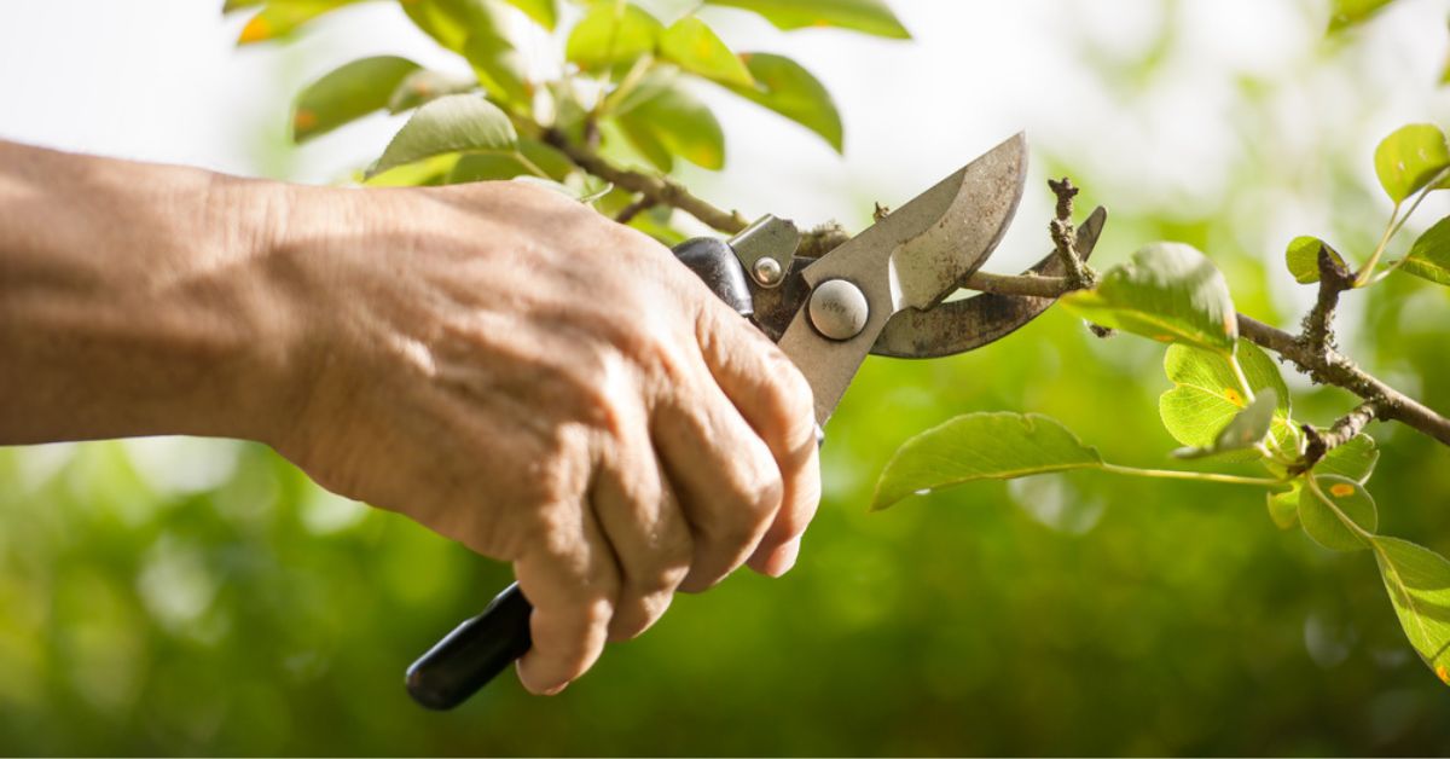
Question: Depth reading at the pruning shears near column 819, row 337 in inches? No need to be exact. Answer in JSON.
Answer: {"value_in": 18}

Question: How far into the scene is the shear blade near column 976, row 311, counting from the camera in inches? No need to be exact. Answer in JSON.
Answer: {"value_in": 18}

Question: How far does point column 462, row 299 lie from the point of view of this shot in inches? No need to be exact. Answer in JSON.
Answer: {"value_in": 15}

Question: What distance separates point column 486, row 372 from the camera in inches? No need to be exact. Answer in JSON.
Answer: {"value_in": 15}

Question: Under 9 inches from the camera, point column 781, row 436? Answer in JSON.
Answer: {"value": false}

